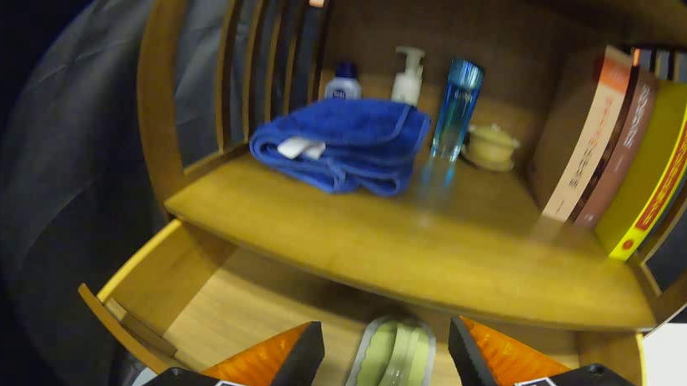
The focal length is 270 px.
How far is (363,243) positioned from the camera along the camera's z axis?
21.9 cm

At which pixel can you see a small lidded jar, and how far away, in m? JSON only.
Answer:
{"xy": [491, 147], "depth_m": 0.359}

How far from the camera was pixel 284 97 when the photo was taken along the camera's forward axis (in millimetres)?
414

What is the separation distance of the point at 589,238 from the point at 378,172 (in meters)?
0.29

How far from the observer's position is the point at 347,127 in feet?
0.96

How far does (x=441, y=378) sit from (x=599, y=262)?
23.2 cm

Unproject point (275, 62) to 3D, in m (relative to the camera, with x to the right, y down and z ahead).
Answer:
(-0.105, -0.219, 0.348)

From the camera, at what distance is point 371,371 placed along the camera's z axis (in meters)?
0.20

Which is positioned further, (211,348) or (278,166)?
(278,166)

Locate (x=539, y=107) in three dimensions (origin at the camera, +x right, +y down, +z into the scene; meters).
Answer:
(0.329, -0.185, 0.365)

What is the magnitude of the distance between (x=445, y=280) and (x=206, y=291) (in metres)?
0.27

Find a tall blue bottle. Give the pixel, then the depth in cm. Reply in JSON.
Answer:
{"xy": [455, 109], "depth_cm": 38.2}

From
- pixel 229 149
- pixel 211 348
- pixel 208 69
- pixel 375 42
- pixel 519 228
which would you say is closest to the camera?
pixel 211 348

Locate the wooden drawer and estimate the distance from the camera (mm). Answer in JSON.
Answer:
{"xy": [193, 298], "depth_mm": 265}

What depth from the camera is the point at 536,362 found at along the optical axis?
0.223ft

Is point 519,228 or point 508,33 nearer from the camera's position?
point 519,228

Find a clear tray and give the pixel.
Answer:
(391, 365)

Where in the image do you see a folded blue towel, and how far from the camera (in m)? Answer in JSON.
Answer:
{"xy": [344, 142], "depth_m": 0.280}

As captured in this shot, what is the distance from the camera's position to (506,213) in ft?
0.91

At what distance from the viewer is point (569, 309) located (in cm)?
14.5

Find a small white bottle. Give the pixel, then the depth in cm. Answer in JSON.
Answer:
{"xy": [342, 82], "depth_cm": 43.6}

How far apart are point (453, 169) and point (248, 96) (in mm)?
317

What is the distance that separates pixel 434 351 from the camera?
0.22 metres
